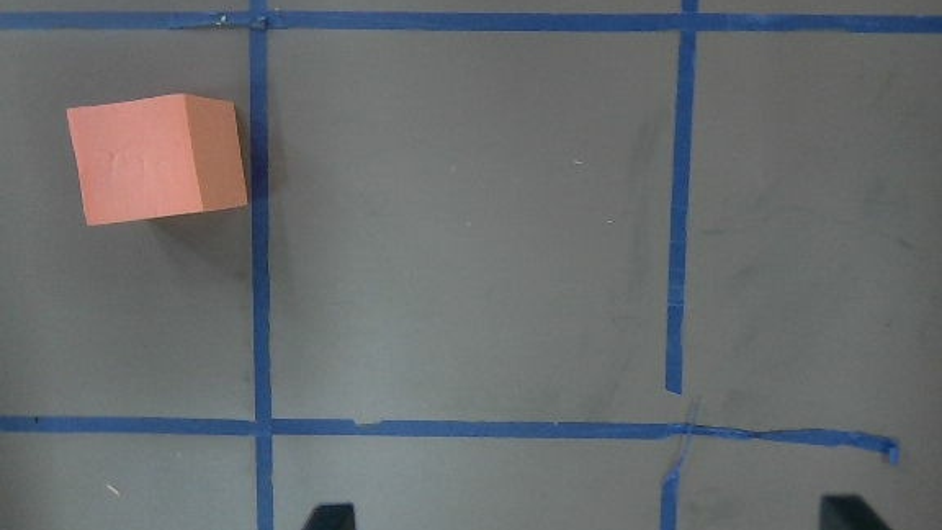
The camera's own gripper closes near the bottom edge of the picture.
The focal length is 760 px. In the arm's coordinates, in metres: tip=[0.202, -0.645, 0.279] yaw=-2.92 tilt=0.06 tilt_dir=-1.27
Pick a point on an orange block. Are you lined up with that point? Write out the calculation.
Orange block: at (154, 157)
Spot straight below the gripper: (554, 319)
Offset right in the picture: about -0.197 m
Offset up in the picture: about 0.095 m
Picture right, in the arm's axes = (cos(yaw), sin(yaw)) = (cos(-2.92), sin(-2.92)) = (-0.976, -0.220)
Picture up, in the arm's axes = (-sin(yaw), cos(yaw)) = (0.220, -0.976)
Move = offset right * picture right + offset up * picture up = -0.197 * (-0.976, -0.220) + 0.095 * (0.220, -0.976) = (0.213, -0.049) m
Target = tip + move = (0.202, -0.645) + (0.213, -0.049) = (0.415, -0.694) m
Distance to move = sqrt(0.213^2 + (-0.049)^2) = 0.219 m
Lined up (within 0.02 m)? 0.219 >= 0.02, so no
